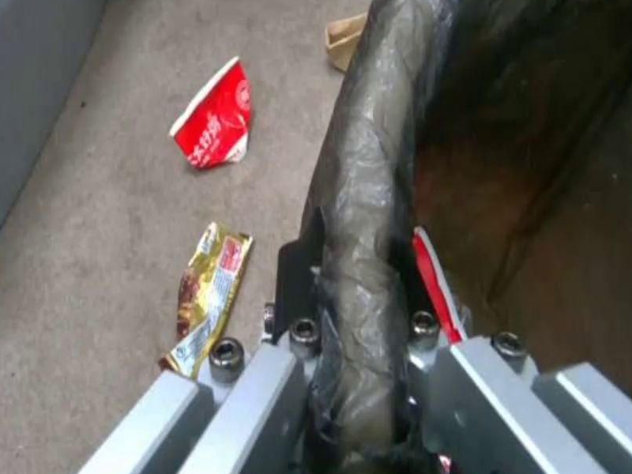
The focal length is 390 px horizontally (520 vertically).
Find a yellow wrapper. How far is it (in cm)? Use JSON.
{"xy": [210, 282], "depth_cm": 50.7}
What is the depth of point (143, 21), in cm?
87.1
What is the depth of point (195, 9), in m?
0.900
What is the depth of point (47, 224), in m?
0.577
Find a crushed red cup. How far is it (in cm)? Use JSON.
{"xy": [210, 132], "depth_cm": 62.2}
